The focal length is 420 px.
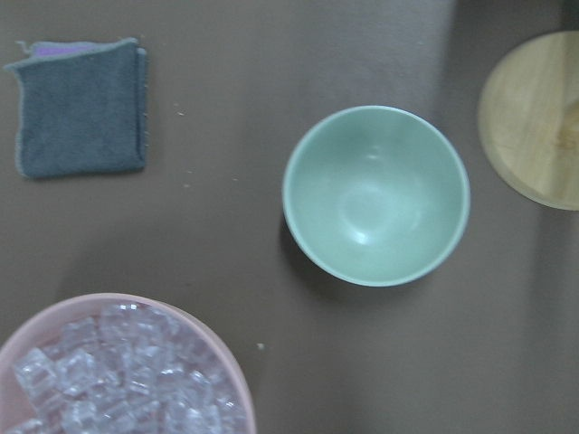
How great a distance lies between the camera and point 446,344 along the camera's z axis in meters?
0.348

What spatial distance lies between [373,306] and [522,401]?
140 mm

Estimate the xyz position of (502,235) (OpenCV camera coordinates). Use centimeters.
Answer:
(17.8, 1.7, 35.1)

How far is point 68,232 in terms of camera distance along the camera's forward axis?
39.4 cm

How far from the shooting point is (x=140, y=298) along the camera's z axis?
0.302 meters

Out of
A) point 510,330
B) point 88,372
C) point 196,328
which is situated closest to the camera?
point 196,328

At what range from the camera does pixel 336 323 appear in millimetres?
359

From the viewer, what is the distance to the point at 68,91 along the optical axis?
1.305ft

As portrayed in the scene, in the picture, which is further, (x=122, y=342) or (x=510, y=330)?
(x=510, y=330)

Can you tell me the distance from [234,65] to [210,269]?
0.191m

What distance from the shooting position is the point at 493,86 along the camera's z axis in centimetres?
35.8

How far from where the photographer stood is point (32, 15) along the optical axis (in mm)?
420

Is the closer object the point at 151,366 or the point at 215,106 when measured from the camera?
the point at 151,366

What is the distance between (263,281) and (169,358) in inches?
3.90

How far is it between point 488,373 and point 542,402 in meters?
0.047

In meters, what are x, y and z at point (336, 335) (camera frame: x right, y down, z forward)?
(0.039, 0.103, 0.358)

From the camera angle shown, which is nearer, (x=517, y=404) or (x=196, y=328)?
(x=196, y=328)

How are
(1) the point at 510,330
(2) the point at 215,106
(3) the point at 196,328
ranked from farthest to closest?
(2) the point at 215,106, (1) the point at 510,330, (3) the point at 196,328

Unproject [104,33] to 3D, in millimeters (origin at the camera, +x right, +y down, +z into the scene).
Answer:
(-182, -178, 408)

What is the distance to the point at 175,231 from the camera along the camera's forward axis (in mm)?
383

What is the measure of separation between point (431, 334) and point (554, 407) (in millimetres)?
110

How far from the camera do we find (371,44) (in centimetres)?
37.8

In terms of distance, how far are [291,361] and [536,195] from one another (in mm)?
247
